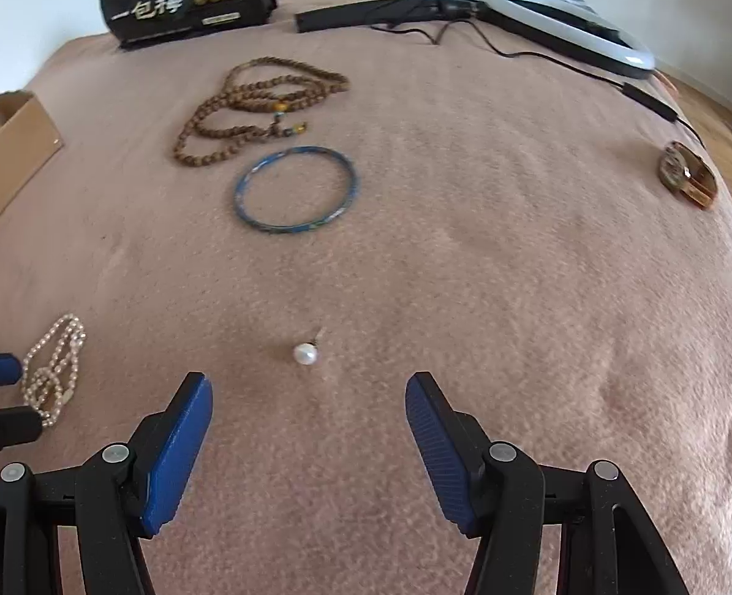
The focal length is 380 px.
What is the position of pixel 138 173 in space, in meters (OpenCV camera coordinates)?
(-0.157, -0.087, 0.218)

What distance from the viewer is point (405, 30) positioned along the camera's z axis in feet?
1.066

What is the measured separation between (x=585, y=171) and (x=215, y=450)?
0.860 ft

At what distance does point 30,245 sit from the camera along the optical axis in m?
0.190

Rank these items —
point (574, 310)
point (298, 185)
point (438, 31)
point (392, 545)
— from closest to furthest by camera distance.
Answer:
1. point (392, 545)
2. point (574, 310)
3. point (298, 185)
4. point (438, 31)

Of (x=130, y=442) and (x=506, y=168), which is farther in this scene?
(x=506, y=168)

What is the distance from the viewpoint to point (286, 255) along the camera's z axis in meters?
0.179

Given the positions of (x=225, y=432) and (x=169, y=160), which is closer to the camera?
(x=225, y=432)

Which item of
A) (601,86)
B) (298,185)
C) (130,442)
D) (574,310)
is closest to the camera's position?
(130,442)

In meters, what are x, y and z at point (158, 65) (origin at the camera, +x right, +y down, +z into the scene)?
(-0.225, -0.264, 0.320)

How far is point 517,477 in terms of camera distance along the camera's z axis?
0.230ft

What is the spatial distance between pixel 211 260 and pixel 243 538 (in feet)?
0.433

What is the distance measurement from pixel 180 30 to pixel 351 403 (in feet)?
1.606

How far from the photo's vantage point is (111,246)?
0.608ft

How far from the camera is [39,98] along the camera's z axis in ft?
1.092

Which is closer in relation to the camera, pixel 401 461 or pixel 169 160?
pixel 401 461

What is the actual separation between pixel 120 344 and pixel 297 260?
9.8 cm

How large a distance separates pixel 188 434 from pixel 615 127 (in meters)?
0.348

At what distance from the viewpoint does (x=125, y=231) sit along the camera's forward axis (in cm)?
19.1

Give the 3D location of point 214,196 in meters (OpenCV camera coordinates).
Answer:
(-0.088, -0.059, 0.202)

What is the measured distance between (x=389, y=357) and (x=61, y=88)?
555mm

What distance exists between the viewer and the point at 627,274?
0.171 m

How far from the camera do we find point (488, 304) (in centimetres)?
16.5
